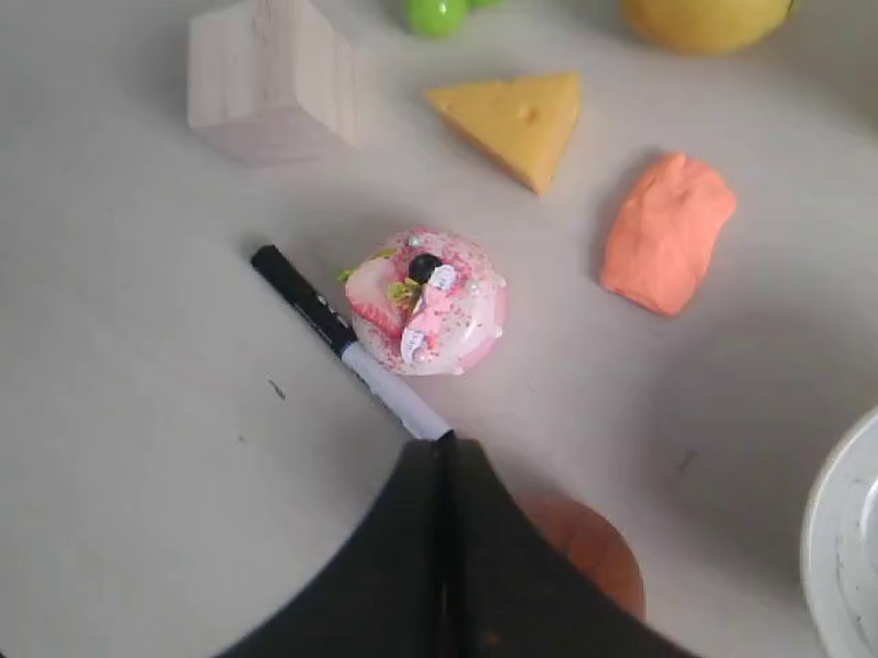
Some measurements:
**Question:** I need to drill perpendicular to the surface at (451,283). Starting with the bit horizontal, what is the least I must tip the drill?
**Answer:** 54°

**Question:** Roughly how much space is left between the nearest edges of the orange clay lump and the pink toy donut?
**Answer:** 4.2 cm

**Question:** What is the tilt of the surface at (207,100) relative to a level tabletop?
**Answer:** 2°

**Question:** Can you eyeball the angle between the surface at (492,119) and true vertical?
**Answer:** 86°

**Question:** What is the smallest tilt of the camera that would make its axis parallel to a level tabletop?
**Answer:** 68°

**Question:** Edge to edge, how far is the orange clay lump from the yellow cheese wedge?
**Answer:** 3.3 cm

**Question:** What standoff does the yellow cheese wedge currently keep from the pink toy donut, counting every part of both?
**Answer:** 3.5 cm

